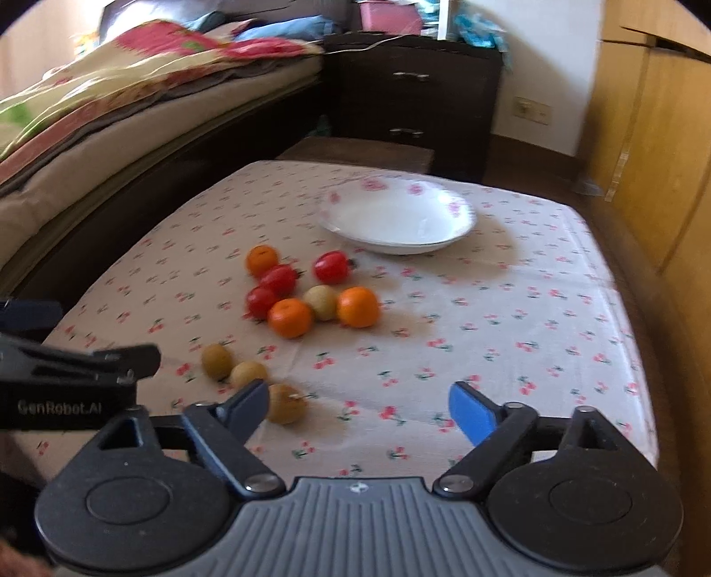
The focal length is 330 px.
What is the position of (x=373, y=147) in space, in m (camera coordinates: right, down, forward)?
(0.031, -0.325, 0.609)

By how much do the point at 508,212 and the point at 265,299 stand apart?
1.184 ft

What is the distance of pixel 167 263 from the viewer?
0.325m

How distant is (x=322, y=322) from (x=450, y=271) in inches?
5.67

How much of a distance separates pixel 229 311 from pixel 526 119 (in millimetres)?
1436

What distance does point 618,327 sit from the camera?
268mm

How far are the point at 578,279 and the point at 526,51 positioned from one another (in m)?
1.234

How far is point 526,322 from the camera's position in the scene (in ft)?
0.922

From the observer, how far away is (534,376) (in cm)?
23.9

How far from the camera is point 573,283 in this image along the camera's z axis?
0.319m

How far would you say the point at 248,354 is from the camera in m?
0.251

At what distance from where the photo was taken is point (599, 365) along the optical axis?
0.240 meters

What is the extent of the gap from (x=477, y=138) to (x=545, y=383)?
0.944 metres

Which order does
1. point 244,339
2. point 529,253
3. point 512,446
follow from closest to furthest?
point 512,446 → point 244,339 → point 529,253

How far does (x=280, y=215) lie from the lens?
40.5cm

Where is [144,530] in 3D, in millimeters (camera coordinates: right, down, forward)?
(-35, 36, 36)

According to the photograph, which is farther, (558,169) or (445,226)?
(558,169)

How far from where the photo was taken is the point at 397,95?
881 mm

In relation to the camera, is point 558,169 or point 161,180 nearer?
point 161,180

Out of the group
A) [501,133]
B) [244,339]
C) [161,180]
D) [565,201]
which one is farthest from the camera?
[501,133]

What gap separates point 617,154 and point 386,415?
117.0 cm

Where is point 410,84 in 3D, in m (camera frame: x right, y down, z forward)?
(0.162, -0.694, 0.847)

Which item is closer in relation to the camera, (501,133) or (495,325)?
(495,325)
